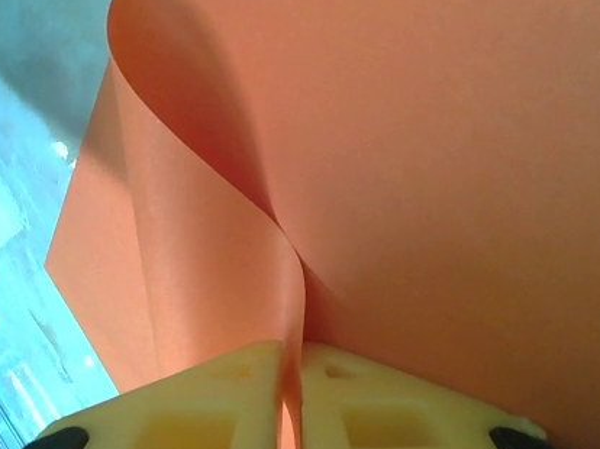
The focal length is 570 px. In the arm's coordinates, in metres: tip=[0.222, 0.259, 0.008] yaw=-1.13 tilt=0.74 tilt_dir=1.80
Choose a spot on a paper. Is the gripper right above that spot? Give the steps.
Paper: at (477, 89)
Where the gripper would land: (295, 365)
Gap right in the picture ≈ 0.027 m
Gap up in the picture ≈ 0.050 m
Picture right, in the arm's axes = (cos(yaw), sin(yaw)) = (cos(-1.13), sin(-1.13)) = (0.427, -0.904)
Picture up, in the arm's axes = (-sin(yaw), cos(yaw)) = (0.904, 0.427)
Move = gap right · picture right + gap up · picture up = 0.027 · (0.427, -0.904) + 0.050 · (0.904, 0.427) = (0.057, -0.003) m
New position = tip + move = (0.222, 0.259) + (0.057, -0.003) = (0.279, 0.256) m
Length of the move = √(0.057² + (-0.003)²) = 0.057 m
Lined up (within 0.02 m)? 0.057 ≥ 0.02, so no
